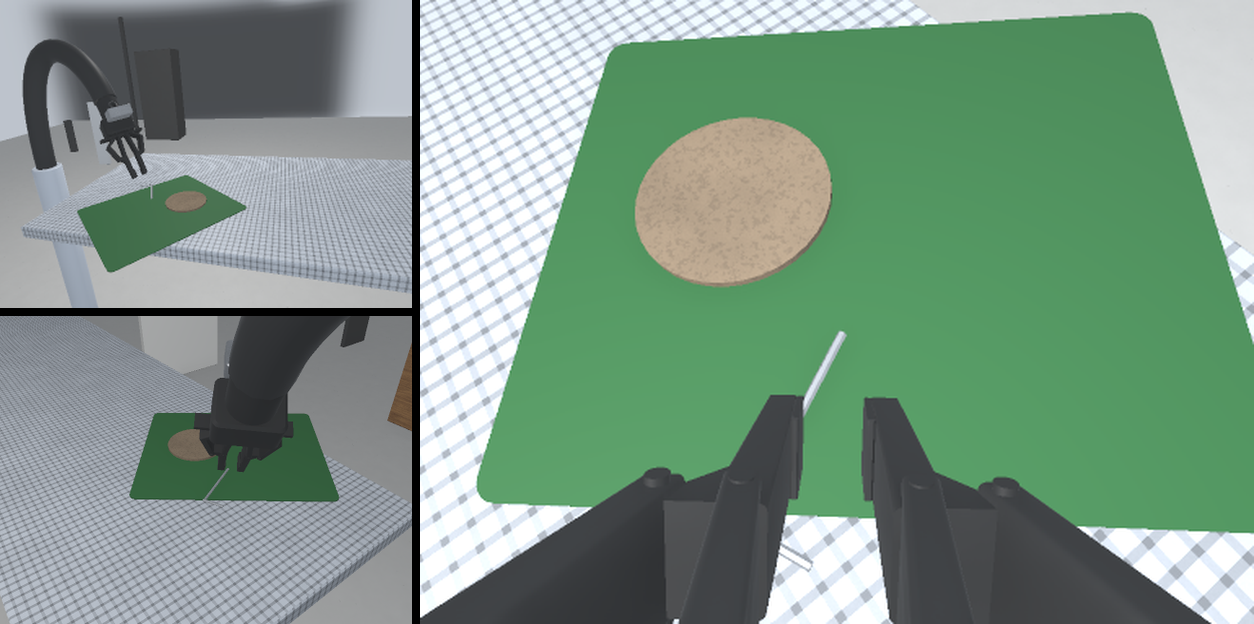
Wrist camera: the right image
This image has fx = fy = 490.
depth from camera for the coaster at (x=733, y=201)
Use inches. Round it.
9
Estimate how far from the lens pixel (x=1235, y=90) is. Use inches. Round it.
43
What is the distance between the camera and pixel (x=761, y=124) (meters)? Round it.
0.26
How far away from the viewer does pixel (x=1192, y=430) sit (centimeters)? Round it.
18
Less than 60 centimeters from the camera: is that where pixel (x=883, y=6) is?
Yes
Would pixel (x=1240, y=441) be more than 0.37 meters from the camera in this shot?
No
